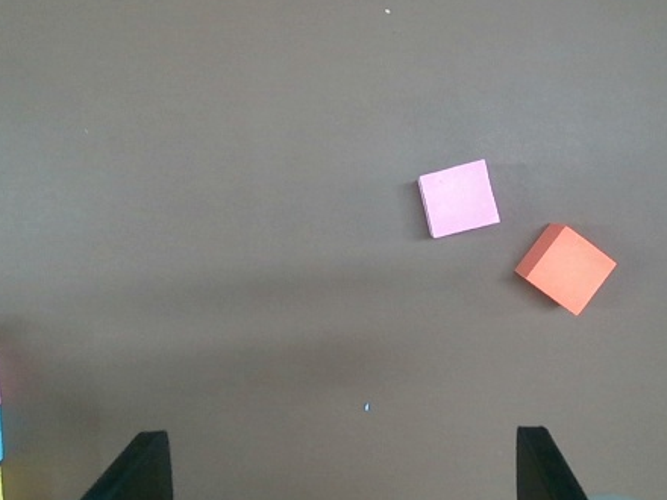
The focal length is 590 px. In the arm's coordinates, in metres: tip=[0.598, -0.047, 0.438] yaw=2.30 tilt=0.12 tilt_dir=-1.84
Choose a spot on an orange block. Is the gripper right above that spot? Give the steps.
Orange block: pixel (563, 264)
Spot straight below the gripper: (395, 274)
Gap right in the image ≈ 0.156 m
Gap up in the image ≈ 0.014 m
Image right, in the arm's axes = (cos(yaw), sin(yaw)) = (cos(2.30), sin(2.30)) = (-0.666, 0.746)
Image up, in the arm's axes = (-sin(yaw), cos(yaw)) = (-0.746, -0.666)
Move = gap right × image right + gap up × image up = 0.156 × (-0.666, 0.746) + 0.014 × (-0.746, -0.666) = (-0.114, 0.107) m
New position = tip + move = (0.598, -0.047) + (-0.114, 0.107) = (0.484, 0.060) m
Distance to move = √((-0.114)² + 0.107²) = 0.156 m
Lined up (within 0.02 m)? 0.156 ≥ 0.02, so no
